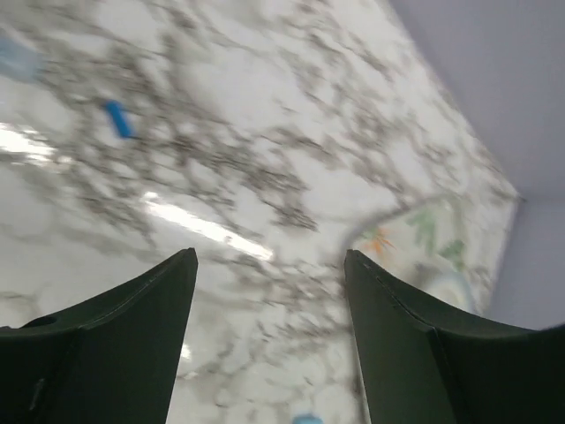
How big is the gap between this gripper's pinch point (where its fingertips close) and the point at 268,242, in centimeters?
25.4

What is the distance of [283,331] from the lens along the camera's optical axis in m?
0.426

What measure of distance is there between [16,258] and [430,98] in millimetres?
589

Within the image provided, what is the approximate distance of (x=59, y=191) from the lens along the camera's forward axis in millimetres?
277

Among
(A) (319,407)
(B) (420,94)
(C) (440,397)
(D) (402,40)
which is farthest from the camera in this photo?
(B) (420,94)

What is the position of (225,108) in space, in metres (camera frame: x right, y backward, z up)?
(-0.061, -0.356, 0.111)

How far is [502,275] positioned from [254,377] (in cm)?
70.1

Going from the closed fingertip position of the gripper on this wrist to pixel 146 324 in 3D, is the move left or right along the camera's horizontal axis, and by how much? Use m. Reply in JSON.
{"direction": "left", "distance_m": 0.033}

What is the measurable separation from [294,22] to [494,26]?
0.927ft

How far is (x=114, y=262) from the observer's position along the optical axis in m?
0.306

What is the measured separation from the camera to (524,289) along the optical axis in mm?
780

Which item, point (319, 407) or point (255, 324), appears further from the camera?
point (319, 407)

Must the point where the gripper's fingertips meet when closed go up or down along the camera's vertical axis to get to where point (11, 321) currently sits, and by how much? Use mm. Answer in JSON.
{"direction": "down", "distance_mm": 62}

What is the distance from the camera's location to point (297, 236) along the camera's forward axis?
1.400 feet

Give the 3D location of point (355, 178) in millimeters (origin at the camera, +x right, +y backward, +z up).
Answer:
(97, -479, 52)

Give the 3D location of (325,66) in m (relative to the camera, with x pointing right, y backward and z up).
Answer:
(0.051, -0.431, 0.187)

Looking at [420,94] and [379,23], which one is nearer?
[379,23]

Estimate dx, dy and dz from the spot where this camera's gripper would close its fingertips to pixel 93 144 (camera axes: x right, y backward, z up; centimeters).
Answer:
(-15.5, -13.9, 7.9)

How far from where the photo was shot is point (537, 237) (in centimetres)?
80.8

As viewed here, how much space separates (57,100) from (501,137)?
0.727 m

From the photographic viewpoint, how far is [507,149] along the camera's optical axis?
2.292 feet

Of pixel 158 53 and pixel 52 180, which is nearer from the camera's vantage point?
pixel 52 180

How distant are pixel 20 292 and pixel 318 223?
310 millimetres

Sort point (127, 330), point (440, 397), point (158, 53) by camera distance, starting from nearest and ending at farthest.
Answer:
point (440, 397)
point (127, 330)
point (158, 53)

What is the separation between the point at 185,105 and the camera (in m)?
0.332

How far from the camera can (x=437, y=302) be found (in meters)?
0.090

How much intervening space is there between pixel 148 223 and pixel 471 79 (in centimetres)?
55.3
